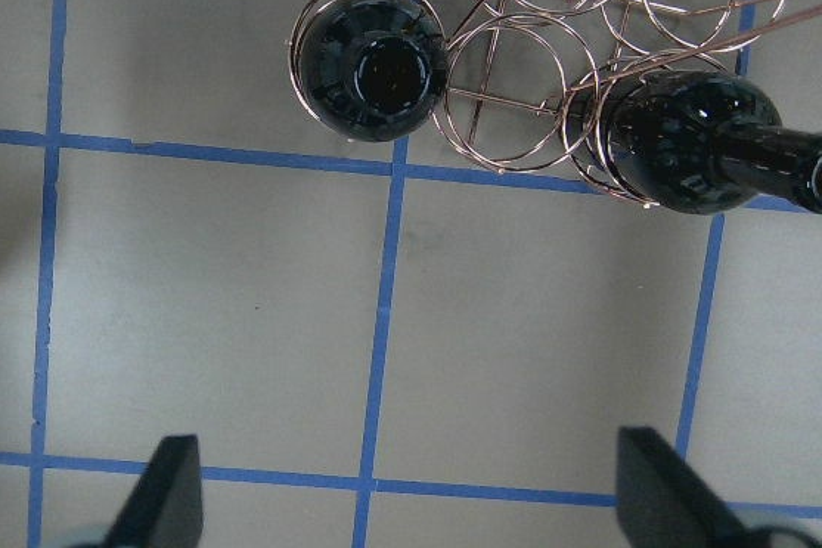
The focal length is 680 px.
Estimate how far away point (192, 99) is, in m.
0.475
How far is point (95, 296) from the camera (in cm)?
48.9
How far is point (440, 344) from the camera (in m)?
0.499
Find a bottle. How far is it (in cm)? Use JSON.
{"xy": [374, 56], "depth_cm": 22.2}
